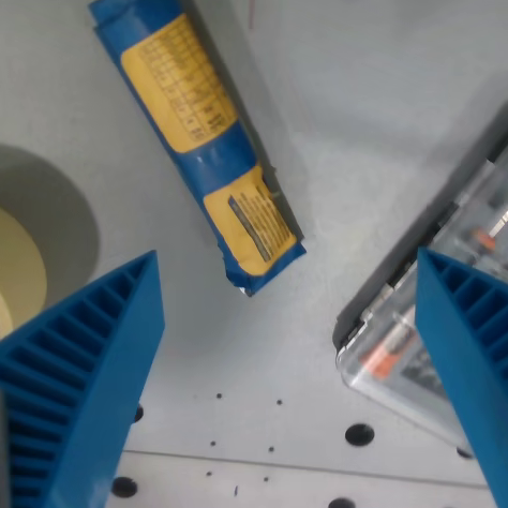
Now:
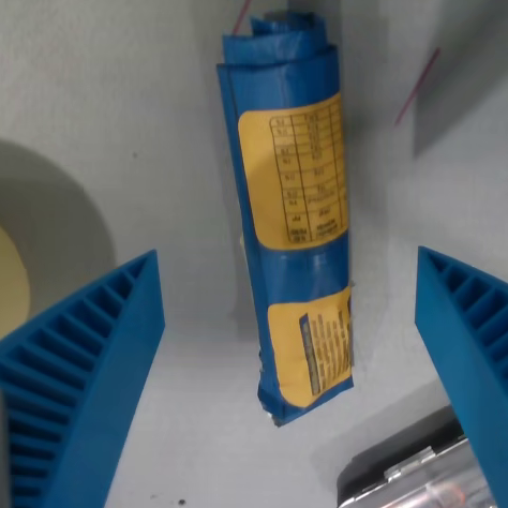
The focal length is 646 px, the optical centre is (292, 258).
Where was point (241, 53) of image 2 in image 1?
[103, 11]
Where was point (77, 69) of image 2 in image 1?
[8, 70]
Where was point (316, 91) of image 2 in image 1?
[162, 17]
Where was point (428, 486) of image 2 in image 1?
[395, 316]
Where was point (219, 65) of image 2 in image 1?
[94, 28]
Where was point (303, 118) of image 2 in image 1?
[160, 40]
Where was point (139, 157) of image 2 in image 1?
[76, 121]
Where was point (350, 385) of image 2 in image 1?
[302, 251]
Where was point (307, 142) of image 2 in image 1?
[170, 58]
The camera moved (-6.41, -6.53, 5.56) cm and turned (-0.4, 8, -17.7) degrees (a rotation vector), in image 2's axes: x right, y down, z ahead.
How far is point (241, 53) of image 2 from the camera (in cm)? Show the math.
In image 1: (103, 11)
Lens distortion: small
With the camera's turn undone = (103, 11) rotated by (0.4, -8, 17.7) degrees = (92, -67)
Parallax in x = 92 - 241 = -149 px
Pixels from centre = 92 - 292 = -200 px
Depth = (focal length * move right - pixels from centre * move ahead) / parallax = (646 * (-6.41) - (-200) * 5.56) / (-149) = (-4140.86 - (-1112)) / (-149) = -3028.86 / (-149) = 20.3 cm
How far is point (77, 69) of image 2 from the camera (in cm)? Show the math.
In image 1: (8, 70)
Lens distortion: small
With the camera's turn undone = (8, 70) rotated by (0.4, -8, 17.7) degrees = (-28, -45)
Parallax in y = -45 - 69 = -114 px
Pixels from centre = -45 - 258 = -303 px
Depth = (focal length * move down - pixels from centre * move ahead) / parallax = (646 * (-6.53) - (-303) * 5.56) / (-114) = (-4218.38 - (-1684.68)) / (-114) = -2533.7 / (-114) = 22.2 cm
